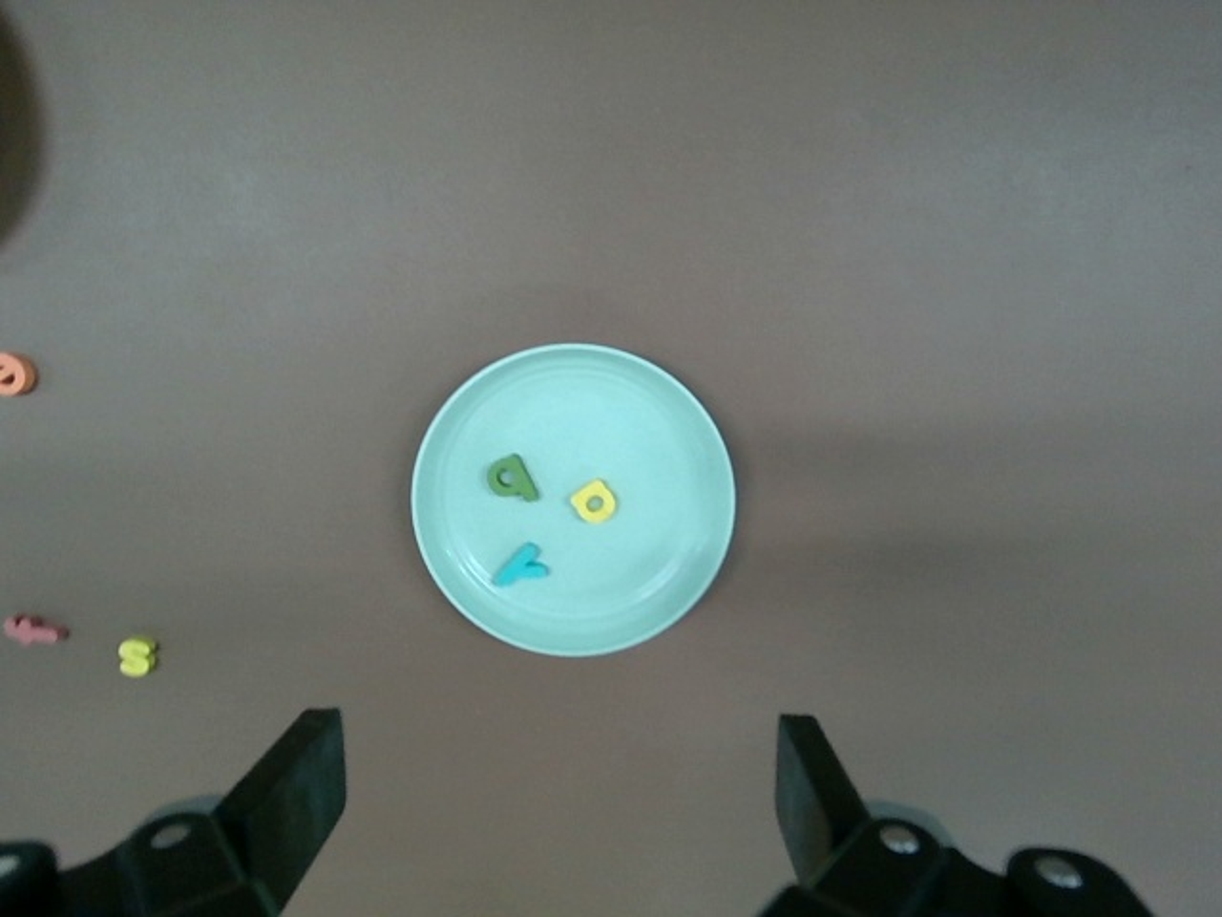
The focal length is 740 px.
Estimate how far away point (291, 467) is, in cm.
47.2
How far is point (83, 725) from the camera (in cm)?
50.3
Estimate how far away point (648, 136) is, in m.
0.438
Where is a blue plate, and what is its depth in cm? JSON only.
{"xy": [562, 583], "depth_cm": 48.7}
